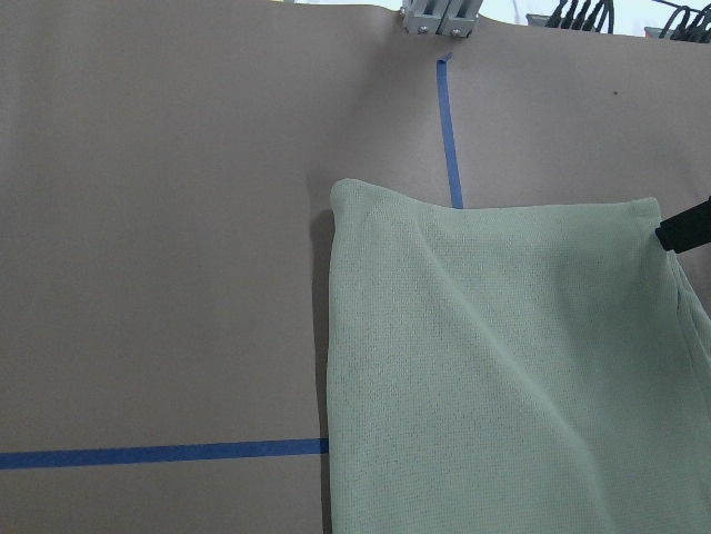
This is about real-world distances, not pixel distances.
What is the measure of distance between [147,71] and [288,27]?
135 millimetres

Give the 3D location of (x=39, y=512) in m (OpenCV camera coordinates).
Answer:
(-0.198, 0.151, 0.320)

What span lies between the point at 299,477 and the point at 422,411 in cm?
9.9

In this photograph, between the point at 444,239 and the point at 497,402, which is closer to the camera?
the point at 497,402

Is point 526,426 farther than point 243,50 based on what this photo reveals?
No

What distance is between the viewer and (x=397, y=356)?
39.1 centimetres

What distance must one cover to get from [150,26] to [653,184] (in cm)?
48.7

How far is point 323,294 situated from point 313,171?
0.108m

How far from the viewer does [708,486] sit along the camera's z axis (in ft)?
1.301

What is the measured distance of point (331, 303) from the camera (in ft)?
1.291

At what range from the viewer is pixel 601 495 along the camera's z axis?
37.8cm

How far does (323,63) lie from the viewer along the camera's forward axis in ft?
1.556

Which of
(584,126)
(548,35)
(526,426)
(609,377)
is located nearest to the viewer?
(526,426)

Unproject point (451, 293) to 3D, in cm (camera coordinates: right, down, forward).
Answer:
(7.7, 1.8, 41.4)

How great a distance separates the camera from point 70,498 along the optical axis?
1.069 ft

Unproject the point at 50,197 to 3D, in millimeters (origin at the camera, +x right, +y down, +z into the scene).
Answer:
(-231, -55, 390)

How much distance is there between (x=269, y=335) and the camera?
0.382 meters

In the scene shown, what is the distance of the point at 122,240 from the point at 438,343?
0.251 m

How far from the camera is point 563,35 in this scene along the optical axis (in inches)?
21.25

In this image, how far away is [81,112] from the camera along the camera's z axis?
0.418 metres

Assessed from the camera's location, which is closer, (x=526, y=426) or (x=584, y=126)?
(x=526, y=426)

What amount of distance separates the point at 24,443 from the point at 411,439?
0.257 meters

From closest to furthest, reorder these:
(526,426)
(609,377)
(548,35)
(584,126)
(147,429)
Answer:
(147,429) → (526,426) → (609,377) → (584,126) → (548,35)
